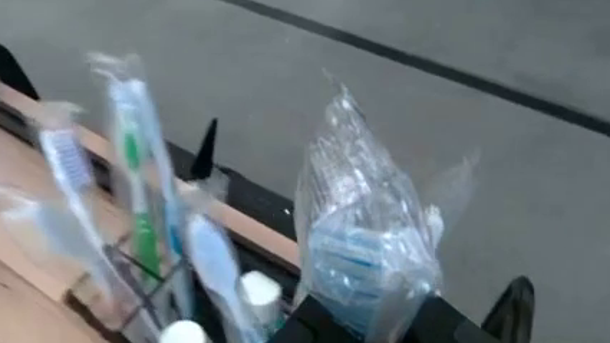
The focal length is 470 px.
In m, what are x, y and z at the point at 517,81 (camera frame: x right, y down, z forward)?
(0.823, -0.349, 1.796)

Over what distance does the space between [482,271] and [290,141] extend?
75.6cm

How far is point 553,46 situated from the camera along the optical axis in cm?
192.8

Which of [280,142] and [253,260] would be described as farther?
[280,142]

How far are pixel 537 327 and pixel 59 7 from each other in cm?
232.1

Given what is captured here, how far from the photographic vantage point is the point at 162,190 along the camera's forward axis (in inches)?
9.64

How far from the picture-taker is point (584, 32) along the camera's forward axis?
1987mm

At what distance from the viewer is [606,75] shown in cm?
180.8

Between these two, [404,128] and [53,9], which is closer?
[404,128]

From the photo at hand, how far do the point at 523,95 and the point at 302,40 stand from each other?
2.983 feet

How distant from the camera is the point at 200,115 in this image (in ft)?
5.64

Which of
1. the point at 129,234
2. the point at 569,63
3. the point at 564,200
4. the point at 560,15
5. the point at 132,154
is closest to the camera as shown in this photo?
the point at 132,154

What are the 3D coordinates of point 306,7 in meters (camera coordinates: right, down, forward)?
(0.008, -0.738, 2.155)

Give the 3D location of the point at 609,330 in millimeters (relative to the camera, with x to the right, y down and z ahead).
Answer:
(797, 417, 1165)

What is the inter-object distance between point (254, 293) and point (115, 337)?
79 mm

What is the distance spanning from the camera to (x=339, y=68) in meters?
1.88

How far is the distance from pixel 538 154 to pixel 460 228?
44.0cm

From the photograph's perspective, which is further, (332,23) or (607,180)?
(332,23)

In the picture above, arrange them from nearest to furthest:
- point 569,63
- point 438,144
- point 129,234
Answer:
point 129,234 < point 438,144 < point 569,63

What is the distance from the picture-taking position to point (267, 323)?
239 mm

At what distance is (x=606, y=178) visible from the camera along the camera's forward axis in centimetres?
148.4

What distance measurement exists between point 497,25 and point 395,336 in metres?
2.23

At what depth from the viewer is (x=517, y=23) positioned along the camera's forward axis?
80.23 inches
